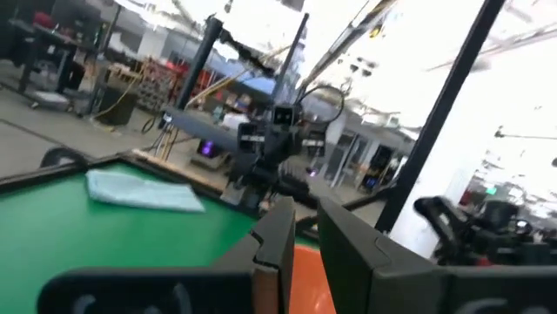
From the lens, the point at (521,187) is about 340.4 cm away.
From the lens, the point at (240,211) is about 68.6 cm away.
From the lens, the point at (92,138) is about 255.4 cm away.
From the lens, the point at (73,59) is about 294.4 cm away.
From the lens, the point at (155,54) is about 391.5 cm away.
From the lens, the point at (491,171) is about 352.6 cm away.
